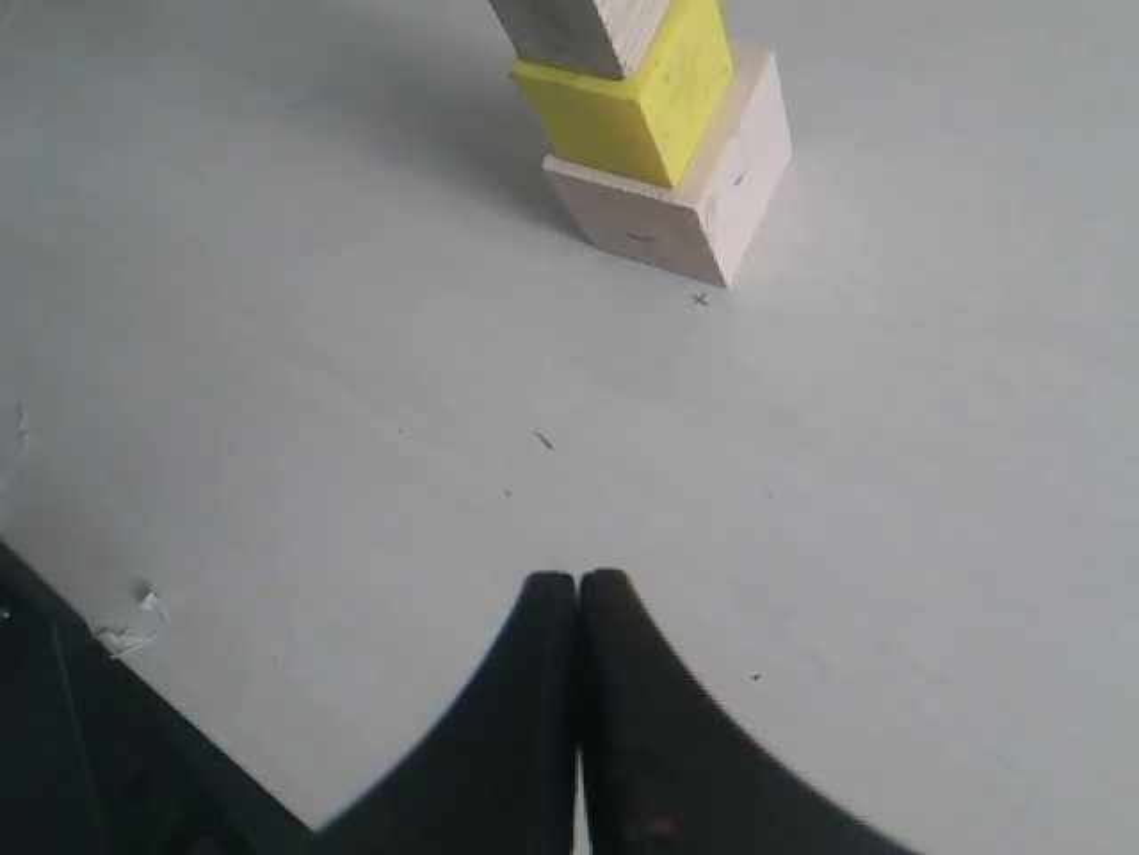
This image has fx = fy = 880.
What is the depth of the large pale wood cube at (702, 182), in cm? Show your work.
Real span: about 10.9 cm
Edges: (595, 245), (788, 133)
Apparent span = sqrt((788 - 595)^2 + (245 - 133)^2) = 223 px
Distance = focal length * real span / apparent span = 880 * 10.9 / 223 = 43.0 cm
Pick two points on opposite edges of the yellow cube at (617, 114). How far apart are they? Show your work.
Real span: about 8.2 cm
Edges: (550, 140), (731, 71)
Apparent span = sqrt((731 - 550)^2 + (140 - 71)^2) = 194 px
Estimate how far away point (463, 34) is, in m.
0.562
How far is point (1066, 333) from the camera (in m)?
0.377
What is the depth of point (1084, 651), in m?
0.339
